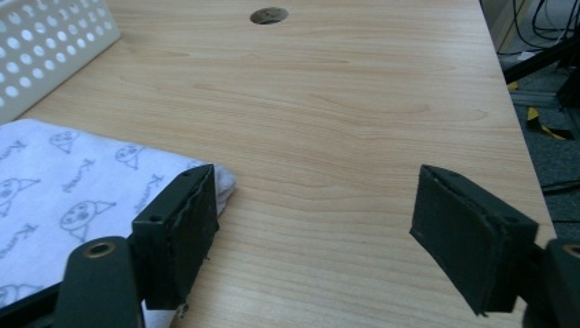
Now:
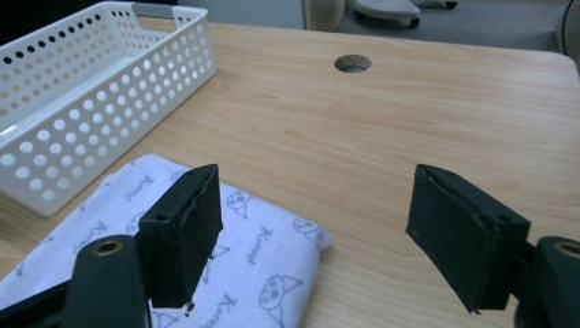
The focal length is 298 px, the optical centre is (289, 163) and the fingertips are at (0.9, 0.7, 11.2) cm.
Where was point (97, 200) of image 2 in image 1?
out of view
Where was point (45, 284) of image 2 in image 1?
out of view
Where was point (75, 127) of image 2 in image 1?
out of view
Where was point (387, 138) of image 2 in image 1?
[302, 80]
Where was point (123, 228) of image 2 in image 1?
out of view
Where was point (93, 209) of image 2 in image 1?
out of view
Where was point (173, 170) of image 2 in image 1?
[53, 132]
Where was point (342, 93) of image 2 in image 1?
[257, 44]
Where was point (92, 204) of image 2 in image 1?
out of view
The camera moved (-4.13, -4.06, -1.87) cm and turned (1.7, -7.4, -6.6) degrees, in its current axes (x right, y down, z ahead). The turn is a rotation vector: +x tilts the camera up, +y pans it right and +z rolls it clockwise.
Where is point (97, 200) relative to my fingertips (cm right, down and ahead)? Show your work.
Match in image 1: out of view, so can't triangulate
Depth ≈ 23.1 cm
Right of the camera = (x − centre x) × depth ÷ focal length = (97 − 289) × 23.1 ÷ 298 = -14.9 cm
Down from the camera = (y − centre y) × depth ÷ focal length = (200 − 163) × 23.1 ÷ 298 = 2.9 cm
Offset = (right, down, depth) − fingertips = (-14.9, 2.9, 23.1) − (0.9, 0.7, 11.2) = (-15.8, 2.2, 11.9) cm
Between the fingers? no
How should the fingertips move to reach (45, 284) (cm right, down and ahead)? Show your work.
Match in image 1: out of view, so can't triangulate
Depth ≈ 19.6 cm
Right of the camera ≈ -16.2 cm
Down from the camera ≈ 8.1 cm
Offset = (right, down, depth) − fingertips = (-16.2, 8.1, 19.6) − (0.9, 0.7, 11.2) = (-17.1, 7.4, 8.4) cm
Between the fingers? no
